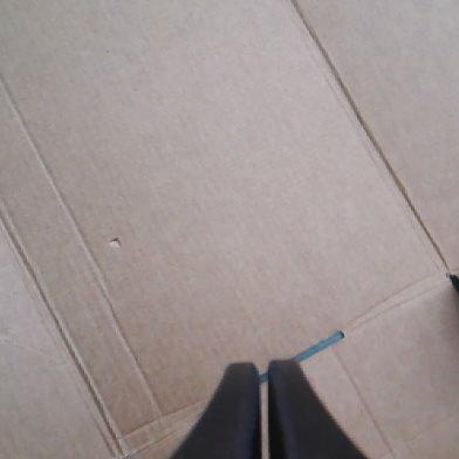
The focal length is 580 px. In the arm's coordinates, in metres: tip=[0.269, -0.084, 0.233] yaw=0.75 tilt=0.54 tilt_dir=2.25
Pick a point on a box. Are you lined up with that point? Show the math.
Box: at (239, 176)
Spot straight below the gripper: (247, 375)
Offset right in the image ≈ -0.002 m
Offset up in the image ≈ 0.096 m
Image right, in the arm's axes = (cos(yaw), sin(yaw)) = (cos(0.75), sin(0.75)) = (0.732, 0.682)
Image up, in the arm's axes = (-sin(yaw), cos(yaw)) = (-0.682, 0.732)
Move = offset right × image right + offset up × image up = -0.002 × (0.732, 0.682) + 0.096 × (-0.682, 0.732) = (-0.067, 0.069) m
New position = tip + move = (0.269, -0.084) + (-0.067, 0.069) = (0.202, -0.015) m
Length of the move = √((-0.067)² + 0.069²) = 0.096 m
Lined up (within 0.02 m)? 0.096 ≥ 0.02, so no
